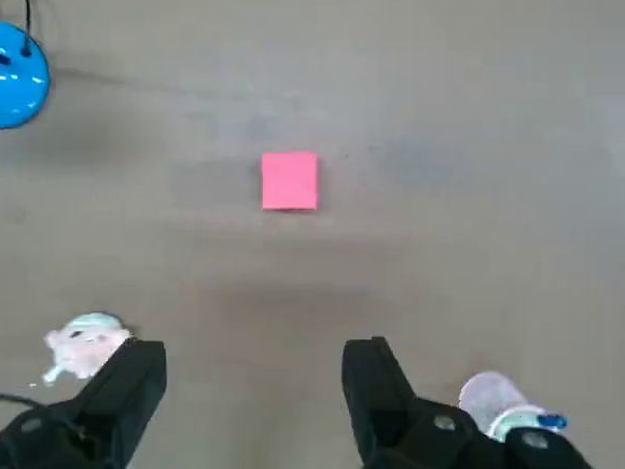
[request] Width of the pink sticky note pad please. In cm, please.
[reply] 6.1 centimetres
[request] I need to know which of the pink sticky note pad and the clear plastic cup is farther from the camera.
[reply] the clear plastic cup
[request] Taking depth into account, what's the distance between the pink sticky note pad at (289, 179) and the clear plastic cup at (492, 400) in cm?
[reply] 43.1 centimetres
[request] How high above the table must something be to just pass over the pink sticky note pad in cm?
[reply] 11.6 centimetres
